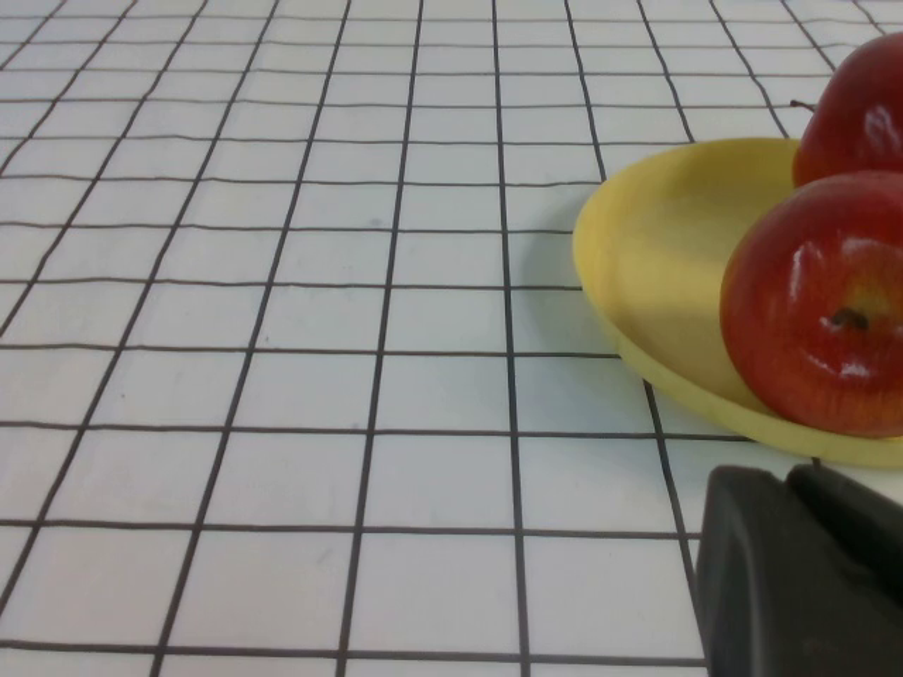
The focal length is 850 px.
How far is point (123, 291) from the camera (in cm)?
35.1
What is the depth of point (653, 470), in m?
0.27
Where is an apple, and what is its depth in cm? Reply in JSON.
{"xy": [819, 318], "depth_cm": 24.9}
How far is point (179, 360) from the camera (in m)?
0.32
